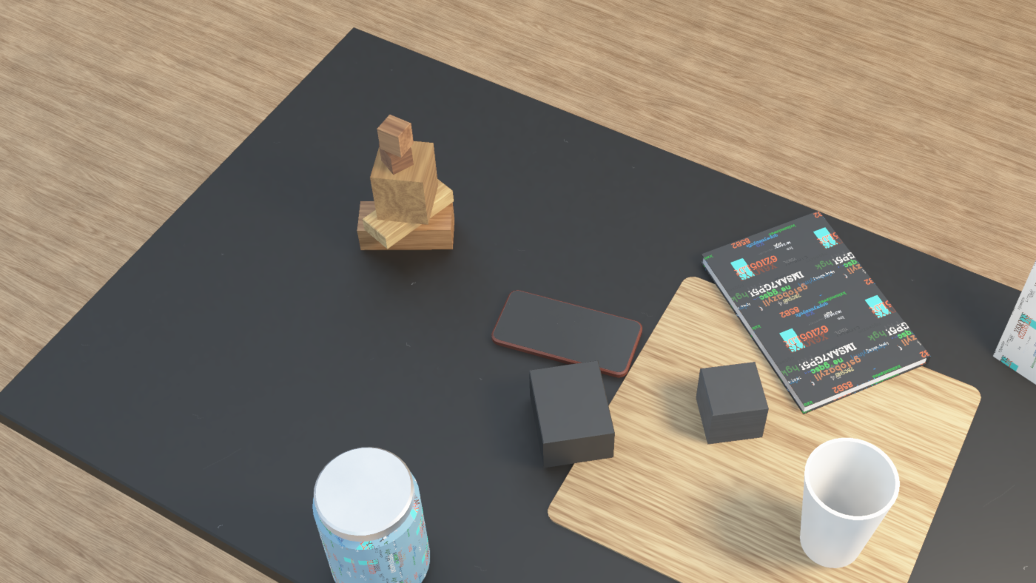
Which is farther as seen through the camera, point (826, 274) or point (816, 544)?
point (826, 274)

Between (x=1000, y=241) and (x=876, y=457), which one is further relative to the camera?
(x=1000, y=241)

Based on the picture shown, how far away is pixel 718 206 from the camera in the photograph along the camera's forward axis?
4.705 feet

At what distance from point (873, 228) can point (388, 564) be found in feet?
4.587

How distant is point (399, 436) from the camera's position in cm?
127.0

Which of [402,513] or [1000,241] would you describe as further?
[1000,241]

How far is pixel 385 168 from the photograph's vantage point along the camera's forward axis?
4.349ft

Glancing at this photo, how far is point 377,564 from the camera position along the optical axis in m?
1.099

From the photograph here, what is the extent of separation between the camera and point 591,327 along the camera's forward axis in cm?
133.1

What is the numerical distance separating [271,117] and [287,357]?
0.341 meters

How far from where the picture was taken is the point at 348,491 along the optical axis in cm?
108.5

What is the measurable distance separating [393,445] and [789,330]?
403 mm

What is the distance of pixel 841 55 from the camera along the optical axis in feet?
8.272

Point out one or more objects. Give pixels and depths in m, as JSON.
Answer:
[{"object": "jar", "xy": [371, 519], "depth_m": 1.069}]

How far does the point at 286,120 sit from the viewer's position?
1.531 meters

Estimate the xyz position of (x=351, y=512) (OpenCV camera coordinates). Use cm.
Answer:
(-13.4, 17.8, 107.3)

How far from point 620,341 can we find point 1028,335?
0.384 meters

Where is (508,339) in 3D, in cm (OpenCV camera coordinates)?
(-1.0, 4.7, 132.5)
